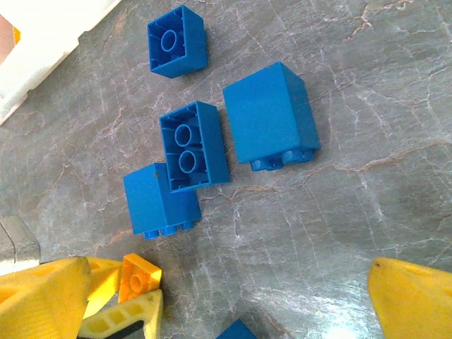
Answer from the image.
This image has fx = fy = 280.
1. Suppose someone at the camera is told the blue brick located at x=193, y=146 is rightward of the blue lego located at x=272, y=123. Were they told the truth?
A) no
B) yes
A
2. Which is horizontally closer to the right edge of the image, the blue lego located at x=272, y=123 or the blue brick located at x=193, y=146?
A) the blue brick
B) the blue lego
B
